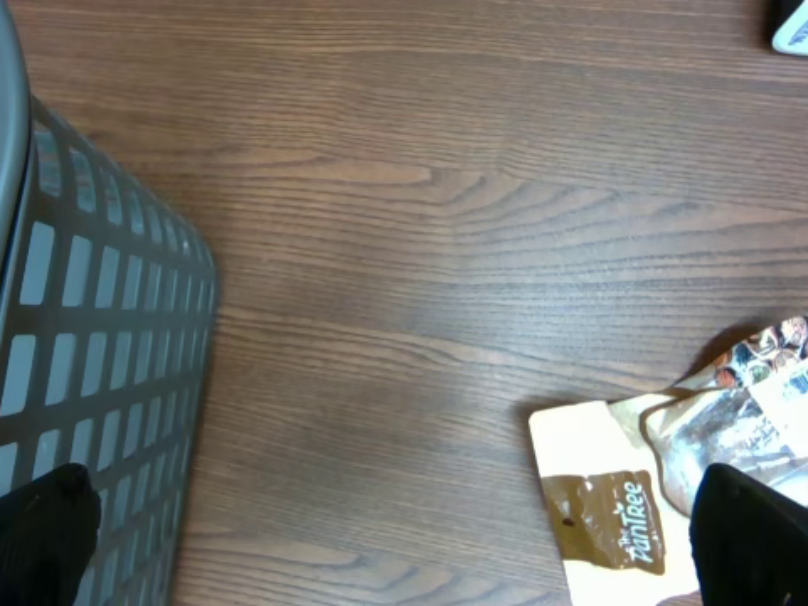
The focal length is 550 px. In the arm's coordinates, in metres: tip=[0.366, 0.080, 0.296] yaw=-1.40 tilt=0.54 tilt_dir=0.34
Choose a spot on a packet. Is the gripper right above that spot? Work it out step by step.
Packet: pixel (771, 414)
Going straight down, the gripper lands at: (405, 383)
Gap right in the picture ~ 0.225 m
Gap up in the picture ~ -0.013 m
Picture right, in the arm's axes = (cos(yaw), sin(yaw)) = (cos(-1.40), sin(-1.40)) = (0.170, -0.985)
Picture up, in the arm's axes = (-sin(yaw), cos(yaw)) = (0.985, 0.170)
Move = gap right * picture right + gap up * picture up = 0.225 * (0.170, -0.985) + (-0.013) * (0.985, 0.170) = (0.025, -0.224) m
Goal = tip + move = (0.366, 0.080) + (0.025, -0.224) = (0.391, -0.144) m
Distance to move = sqrt(0.025**2 + (-0.224)**2) = 0.225 m
Lined up (within 0.02 m)? 0.225 >= 0.02, so no
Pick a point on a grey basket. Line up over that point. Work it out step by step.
Grey basket: pixel (22, 276)
Going straight down, the gripper lands at: (405, 383)
Gap right in the picture ~ -0.109 m
Gap up in the picture ~ 0.045 m
Picture right, in the arm's axes = (cos(yaw), sin(yaw)) = (cos(-1.40), sin(-1.40)) = (0.170, -0.985)
Picture up, in the arm's axes = (-sin(yaw), cos(yaw)) = (0.985, 0.170)
Move = gap right * picture right + gap up * picture up = -0.109 * (0.170, -0.985) + 0.045 * (0.985, 0.170) = (0.026, 0.115) m
Goal = tip + move = (0.366, 0.080) + (0.026, 0.115) = (0.392, 0.195) m
Distance to move = sqrt(0.026**2 + 0.115**2) = 0.118 m
Lined up to begin with (within 0.02 m)? 0.118 >= 0.02, so no
